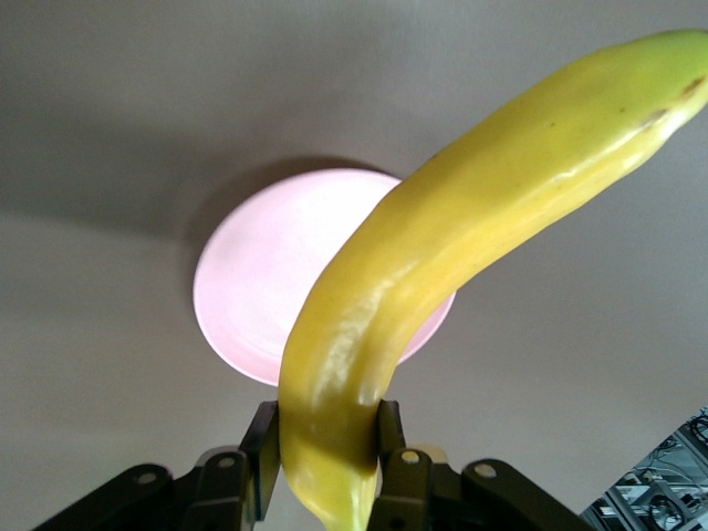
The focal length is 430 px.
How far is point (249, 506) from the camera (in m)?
0.110
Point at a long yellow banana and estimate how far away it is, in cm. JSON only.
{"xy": [595, 118], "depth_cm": 11.6}
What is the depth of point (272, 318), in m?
0.331
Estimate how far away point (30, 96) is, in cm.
22.5
